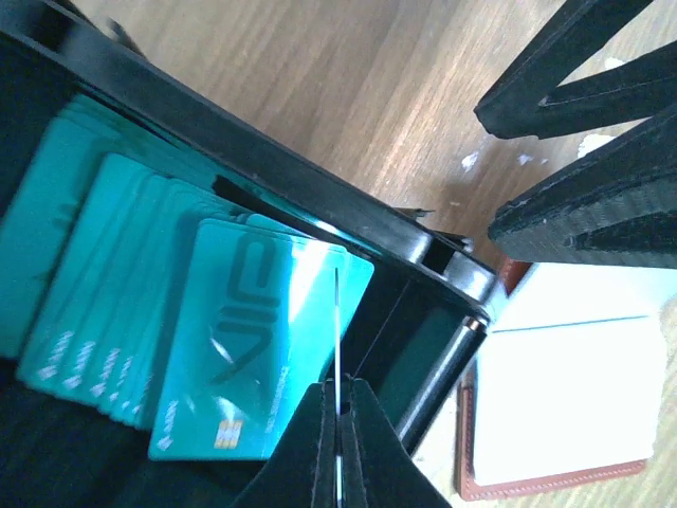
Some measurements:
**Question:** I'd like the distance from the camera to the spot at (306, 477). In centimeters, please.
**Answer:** 5.6 cm

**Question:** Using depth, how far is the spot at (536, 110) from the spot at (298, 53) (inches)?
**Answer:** 3.7 in

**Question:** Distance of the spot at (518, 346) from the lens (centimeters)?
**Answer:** 19.2 cm

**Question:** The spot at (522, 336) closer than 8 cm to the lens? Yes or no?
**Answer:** no

